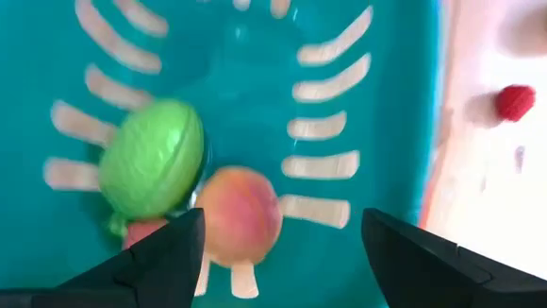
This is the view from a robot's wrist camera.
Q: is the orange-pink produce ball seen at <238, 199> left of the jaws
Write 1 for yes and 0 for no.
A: 1
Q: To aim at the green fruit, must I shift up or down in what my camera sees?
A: up
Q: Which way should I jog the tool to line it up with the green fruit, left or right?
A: left
